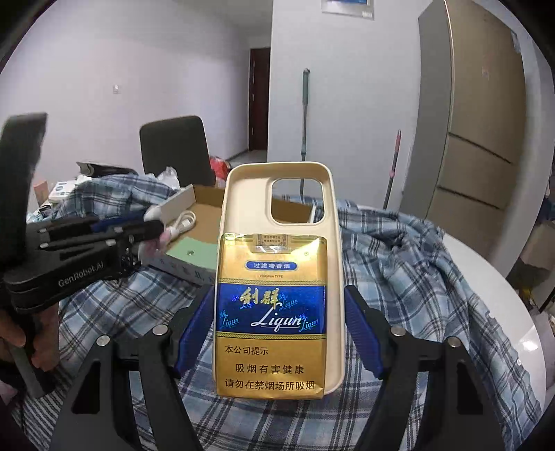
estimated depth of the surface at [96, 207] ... 31.3 centimetres
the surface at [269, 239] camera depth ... 11.3 centimetres
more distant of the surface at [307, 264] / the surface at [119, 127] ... the surface at [119, 127]
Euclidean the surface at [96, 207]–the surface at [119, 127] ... 163.2 centimetres
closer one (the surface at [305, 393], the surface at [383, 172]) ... the surface at [305, 393]
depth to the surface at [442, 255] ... 23.5 centimetres
